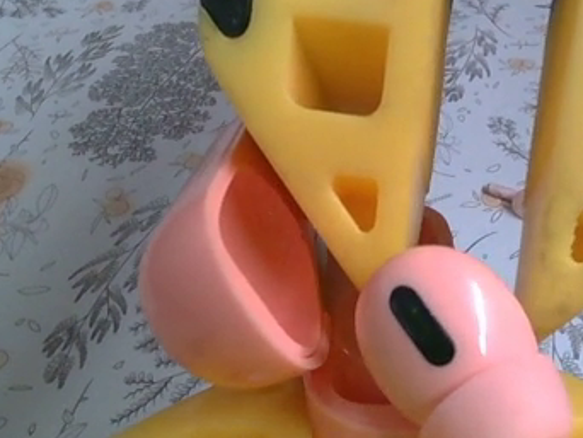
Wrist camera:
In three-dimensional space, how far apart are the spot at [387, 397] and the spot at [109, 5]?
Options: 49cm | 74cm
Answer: 49cm
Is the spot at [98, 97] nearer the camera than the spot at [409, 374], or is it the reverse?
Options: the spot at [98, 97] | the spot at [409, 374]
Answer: the spot at [409, 374]
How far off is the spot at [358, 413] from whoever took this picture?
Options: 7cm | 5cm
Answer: 7cm
